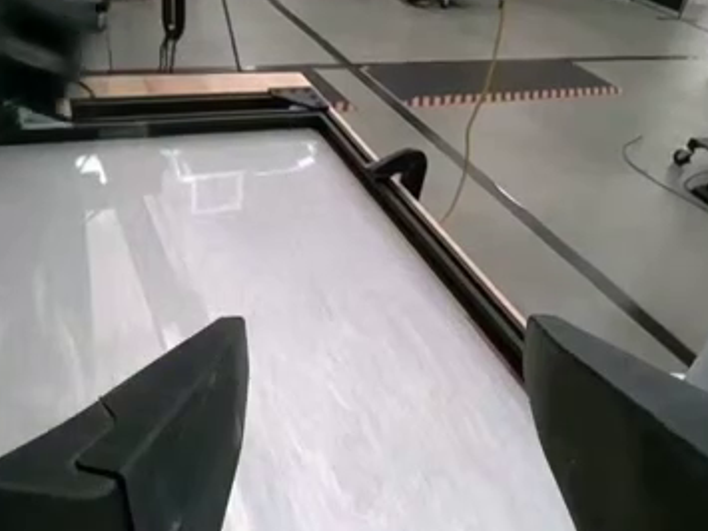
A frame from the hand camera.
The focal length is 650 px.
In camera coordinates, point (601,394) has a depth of 0.082 metres.
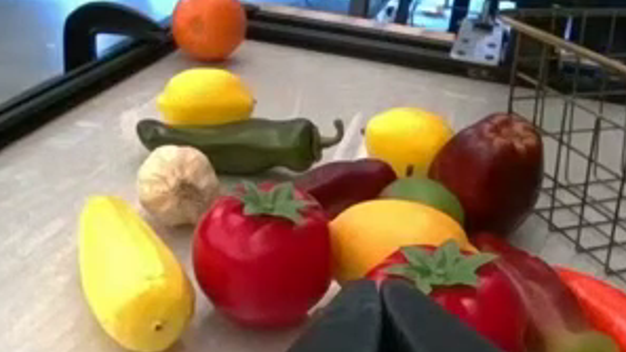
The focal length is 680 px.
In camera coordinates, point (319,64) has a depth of 0.707 metres.
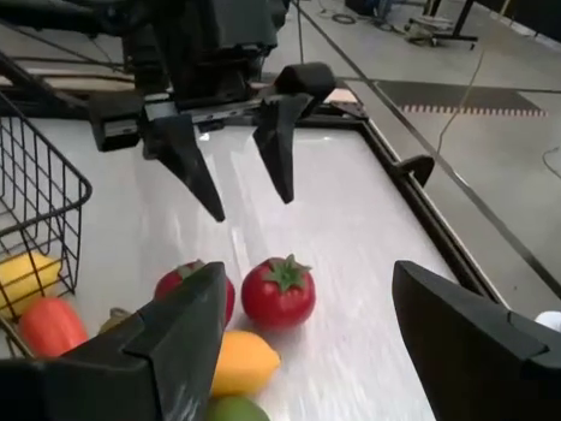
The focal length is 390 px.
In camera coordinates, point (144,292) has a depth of 0.389 metres.
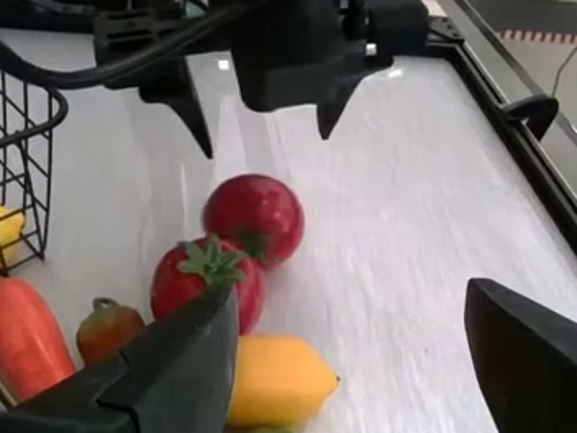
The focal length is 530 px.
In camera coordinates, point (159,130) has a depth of 0.496 metres.
